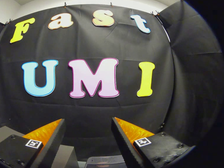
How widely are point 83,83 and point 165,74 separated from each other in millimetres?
747

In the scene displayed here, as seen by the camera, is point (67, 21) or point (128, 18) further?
point (128, 18)

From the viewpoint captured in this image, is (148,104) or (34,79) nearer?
(34,79)

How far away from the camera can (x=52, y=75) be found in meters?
0.617

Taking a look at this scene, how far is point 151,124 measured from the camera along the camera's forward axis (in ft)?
2.675

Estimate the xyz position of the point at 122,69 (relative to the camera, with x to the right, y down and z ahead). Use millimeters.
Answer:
(82, -121, 724)

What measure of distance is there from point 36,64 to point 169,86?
122.0 centimetres

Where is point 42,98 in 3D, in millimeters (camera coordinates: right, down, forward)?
(-537, 140, 603)

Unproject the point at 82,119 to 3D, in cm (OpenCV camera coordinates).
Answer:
(-22.0, 31.8, 67.6)

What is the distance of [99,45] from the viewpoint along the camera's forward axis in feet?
2.251

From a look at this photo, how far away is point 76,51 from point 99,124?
68.9cm

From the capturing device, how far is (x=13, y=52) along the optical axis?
504 mm

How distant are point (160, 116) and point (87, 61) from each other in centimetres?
90.5

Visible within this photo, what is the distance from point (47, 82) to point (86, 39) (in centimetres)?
49.7

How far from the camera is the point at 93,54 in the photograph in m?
0.677

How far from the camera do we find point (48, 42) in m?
0.599

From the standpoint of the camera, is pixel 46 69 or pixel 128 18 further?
pixel 128 18

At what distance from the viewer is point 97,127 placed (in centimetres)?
70.5

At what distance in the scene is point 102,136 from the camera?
2.353 feet

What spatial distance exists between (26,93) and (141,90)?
969 mm

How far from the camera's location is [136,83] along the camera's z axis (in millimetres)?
752
